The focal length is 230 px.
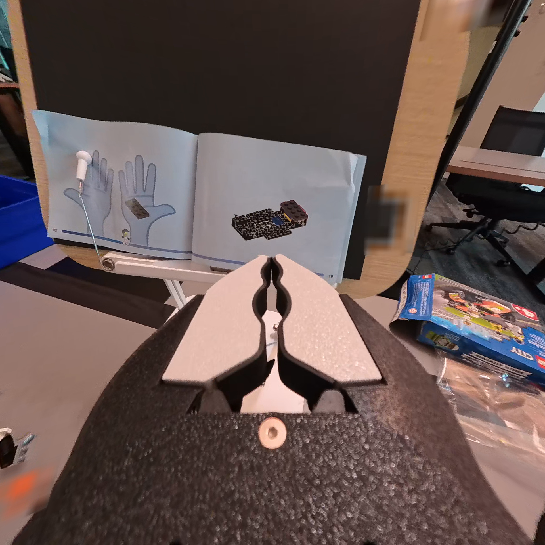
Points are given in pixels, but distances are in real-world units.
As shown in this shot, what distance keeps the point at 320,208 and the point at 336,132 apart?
0.190 ft

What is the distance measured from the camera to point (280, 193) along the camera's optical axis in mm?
182

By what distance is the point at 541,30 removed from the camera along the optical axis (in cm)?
301.1

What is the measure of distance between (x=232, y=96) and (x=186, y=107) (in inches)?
1.45

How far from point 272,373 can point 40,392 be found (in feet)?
0.918

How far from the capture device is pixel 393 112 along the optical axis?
172 millimetres

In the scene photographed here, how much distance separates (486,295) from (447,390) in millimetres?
219

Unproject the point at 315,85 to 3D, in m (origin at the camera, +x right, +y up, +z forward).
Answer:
(0.032, 0.138, 0.169)

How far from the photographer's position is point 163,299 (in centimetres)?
40.0

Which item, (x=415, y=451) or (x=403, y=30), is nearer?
(x=415, y=451)

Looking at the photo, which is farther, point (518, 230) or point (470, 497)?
point (518, 230)

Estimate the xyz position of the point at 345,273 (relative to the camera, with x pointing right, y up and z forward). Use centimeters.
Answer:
(6.5, -0.1, 20.4)

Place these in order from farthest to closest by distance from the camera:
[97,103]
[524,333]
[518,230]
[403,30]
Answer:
[518,230] → [524,333] → [97,103] → [403,30]

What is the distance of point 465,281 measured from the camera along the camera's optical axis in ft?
5.476

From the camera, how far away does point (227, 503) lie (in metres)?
0.040

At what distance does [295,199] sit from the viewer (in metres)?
0.182

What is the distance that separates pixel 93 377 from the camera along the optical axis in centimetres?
29.0

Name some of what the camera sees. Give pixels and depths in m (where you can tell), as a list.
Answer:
- blue lego box (471,324): 0.344 m
- instruction booklet (194,200): 0.195 m
- clear plastic bag (495,404)
